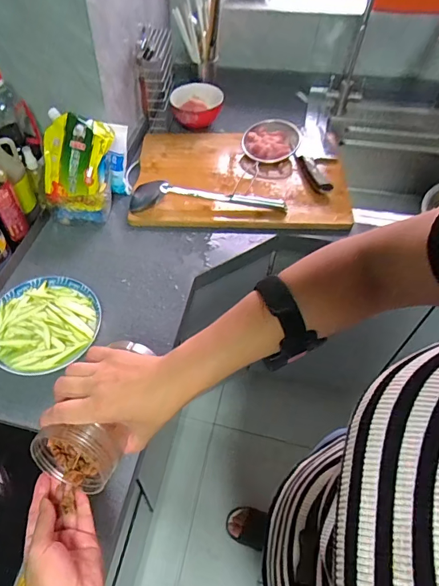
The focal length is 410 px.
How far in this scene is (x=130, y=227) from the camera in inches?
35.31

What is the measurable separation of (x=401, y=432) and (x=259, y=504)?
1246 millimetres

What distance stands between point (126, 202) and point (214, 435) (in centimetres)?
82.4

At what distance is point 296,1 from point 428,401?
1318mm

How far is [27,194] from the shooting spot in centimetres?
85.6

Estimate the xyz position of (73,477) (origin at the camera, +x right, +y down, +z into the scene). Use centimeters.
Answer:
(-16.6, 20.9, 43.2)

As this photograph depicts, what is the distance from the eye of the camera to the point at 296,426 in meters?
1.398

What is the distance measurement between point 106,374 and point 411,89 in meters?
1.205

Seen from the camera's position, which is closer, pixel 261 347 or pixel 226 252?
pixel 261 347

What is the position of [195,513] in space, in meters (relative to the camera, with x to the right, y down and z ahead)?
(-0.079, 0.703, 1.261)

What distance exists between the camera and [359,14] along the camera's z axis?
1.305m

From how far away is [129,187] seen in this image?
0.957m

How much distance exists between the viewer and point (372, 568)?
196 millimetres

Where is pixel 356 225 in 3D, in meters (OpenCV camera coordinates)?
(0.274, -0.134, 0.918)

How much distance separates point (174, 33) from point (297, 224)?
2.116 ft

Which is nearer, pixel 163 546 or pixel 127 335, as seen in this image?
pixel 127 335

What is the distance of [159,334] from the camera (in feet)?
2.410

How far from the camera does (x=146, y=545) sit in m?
1.152

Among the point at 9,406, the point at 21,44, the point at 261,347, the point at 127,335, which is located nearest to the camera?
the point at 261,347

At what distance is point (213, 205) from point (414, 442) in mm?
767

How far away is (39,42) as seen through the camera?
2.658 feet

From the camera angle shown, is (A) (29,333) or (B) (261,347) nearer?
(B) (261,347)

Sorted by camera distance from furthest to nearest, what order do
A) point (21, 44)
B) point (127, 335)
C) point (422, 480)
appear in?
point (21, 44), point (127, 335), point (422, 480)
